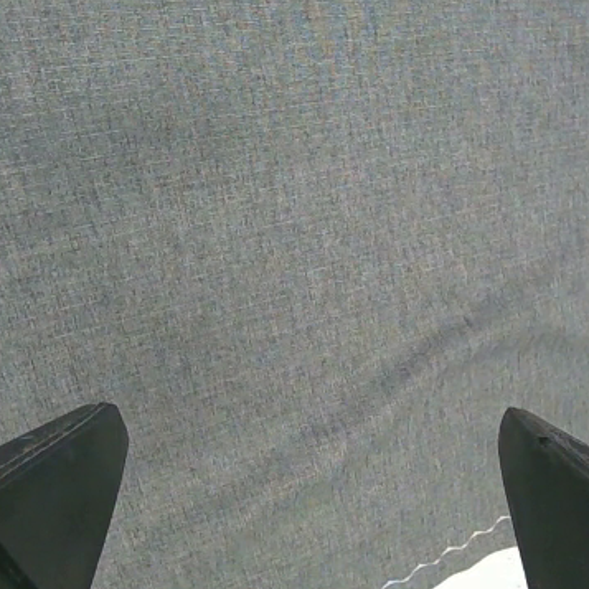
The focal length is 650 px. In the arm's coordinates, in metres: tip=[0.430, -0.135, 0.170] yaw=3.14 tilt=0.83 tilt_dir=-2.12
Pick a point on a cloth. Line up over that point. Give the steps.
Cloth: pixel (315, 207)
Where the gripper would land: (151, 318)
Gap right in the picture ≈ 0.081 m
Gap up in the picture ≈ 0.048 m
Picture right, in the arm's axes = (cos(yaw), sin(yaw)) = (cos(3.14), sin(3.14)) = (-1.000, 0.002)
Picture up, in the arm's axes = (-sin(yaw), cos(yaw)) = (-0.002, -1.000)
Move = gap right × picture right + gap up × picture up = 0.081 × (-1.000, 0.002) + 0.048 × (-0.002, -1.000) = (-0.081, -0.048) m
New position = tip + move = (0.430, -0.135) + (-0.081, -0.048) = (0.349, -0.183) m
Length of the move = √((-0.081)² + (-0.048)²) = 0.094 m
Lined up before moving (within 0.02 m)? 0.094 ≥ 0.02, so no
